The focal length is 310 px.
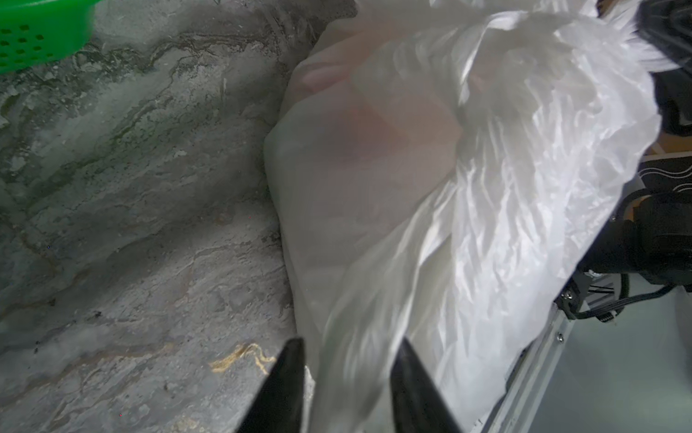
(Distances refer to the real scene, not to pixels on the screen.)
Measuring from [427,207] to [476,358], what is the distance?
0.049m

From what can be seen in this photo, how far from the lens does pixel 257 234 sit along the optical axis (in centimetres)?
24.6

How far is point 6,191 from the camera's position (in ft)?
0.598

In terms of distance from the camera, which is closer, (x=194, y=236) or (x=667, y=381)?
(x=194, y=236)

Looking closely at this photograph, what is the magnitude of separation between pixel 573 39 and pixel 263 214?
0.216 metres

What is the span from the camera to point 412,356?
8.0 cm

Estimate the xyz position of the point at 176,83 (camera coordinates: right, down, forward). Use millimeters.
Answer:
(-130, -96, 231)

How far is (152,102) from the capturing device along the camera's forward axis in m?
0.222

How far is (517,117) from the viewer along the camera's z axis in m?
0.099

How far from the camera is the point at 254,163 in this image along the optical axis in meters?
0.251

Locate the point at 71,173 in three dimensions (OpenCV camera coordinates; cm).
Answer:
(-17.3, -2.6, 19.7)

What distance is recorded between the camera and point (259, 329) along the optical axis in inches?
9.38

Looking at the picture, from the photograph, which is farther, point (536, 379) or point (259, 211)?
point (536, 379)

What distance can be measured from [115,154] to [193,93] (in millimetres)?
68

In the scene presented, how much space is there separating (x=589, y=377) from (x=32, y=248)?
56.6cm

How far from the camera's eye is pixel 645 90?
12.8cm

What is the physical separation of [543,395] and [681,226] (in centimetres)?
22.3

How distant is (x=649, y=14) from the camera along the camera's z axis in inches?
5.54

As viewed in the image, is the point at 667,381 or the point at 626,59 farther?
the point at 667,381

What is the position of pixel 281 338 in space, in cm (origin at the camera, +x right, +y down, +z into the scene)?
(-4.8, 8.4, 24.5)

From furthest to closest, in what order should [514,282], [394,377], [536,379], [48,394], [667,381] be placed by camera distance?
[667,381]
[536,379]
[48,394]
[514,282]
[394,377]

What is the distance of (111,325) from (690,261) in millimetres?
502

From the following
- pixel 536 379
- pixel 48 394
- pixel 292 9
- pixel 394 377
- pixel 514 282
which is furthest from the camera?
pixel 536 379
